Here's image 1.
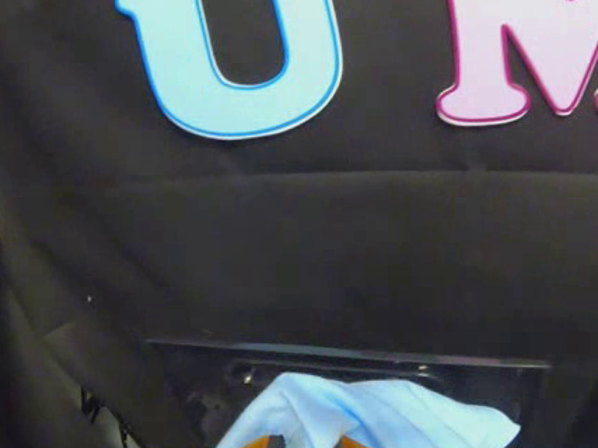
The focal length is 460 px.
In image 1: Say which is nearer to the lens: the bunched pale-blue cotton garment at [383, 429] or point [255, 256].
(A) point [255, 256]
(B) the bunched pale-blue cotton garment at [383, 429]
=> B
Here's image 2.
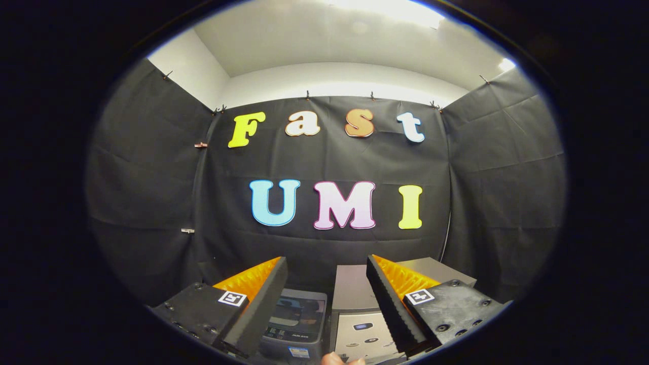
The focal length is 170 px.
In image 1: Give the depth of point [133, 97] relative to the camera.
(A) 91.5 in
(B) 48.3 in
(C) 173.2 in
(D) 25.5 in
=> D
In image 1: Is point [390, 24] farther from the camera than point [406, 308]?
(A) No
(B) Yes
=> A
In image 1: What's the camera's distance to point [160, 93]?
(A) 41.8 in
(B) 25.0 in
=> B
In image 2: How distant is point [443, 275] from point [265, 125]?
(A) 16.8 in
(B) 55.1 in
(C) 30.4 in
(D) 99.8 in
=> B
